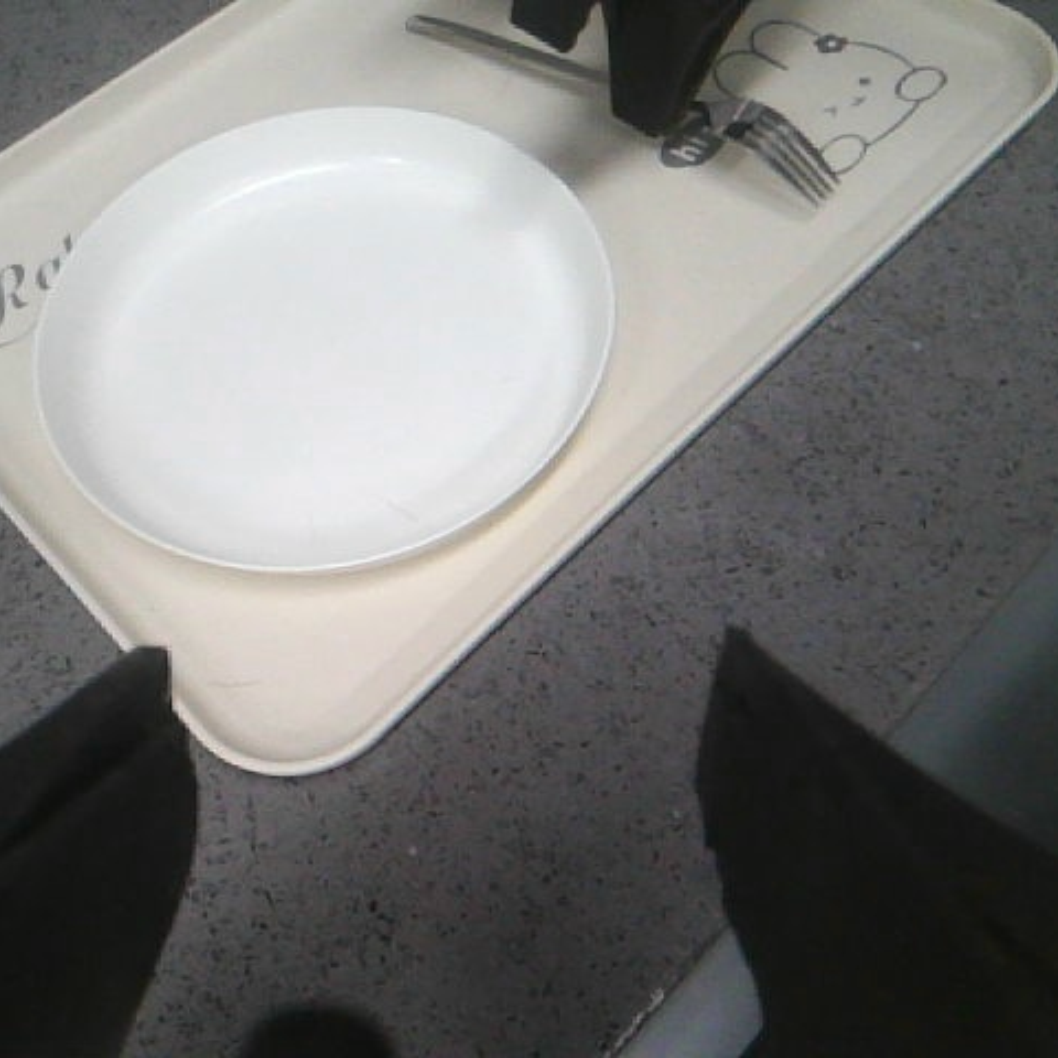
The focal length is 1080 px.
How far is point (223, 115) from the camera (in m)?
0.43
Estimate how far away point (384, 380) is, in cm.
35.2
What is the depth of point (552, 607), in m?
0.31
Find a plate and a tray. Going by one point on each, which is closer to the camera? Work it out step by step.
Plate: pixel (325, 340), depth: about 36.3 cm
Tray: pixel (300, 671), depth: about 30.4 cm
Comparison: 30.4 < 36.3
Closer to the camera: tray
